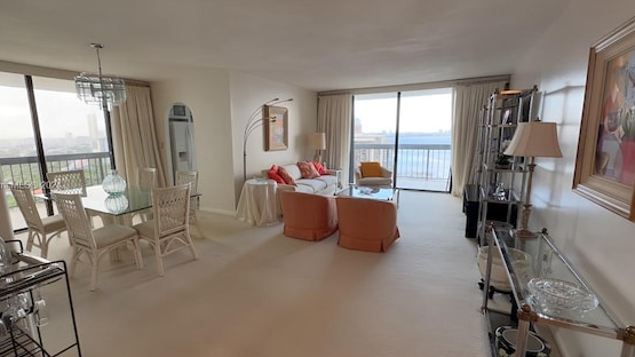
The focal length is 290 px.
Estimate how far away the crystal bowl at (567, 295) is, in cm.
131.3
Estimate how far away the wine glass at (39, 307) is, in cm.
160.3
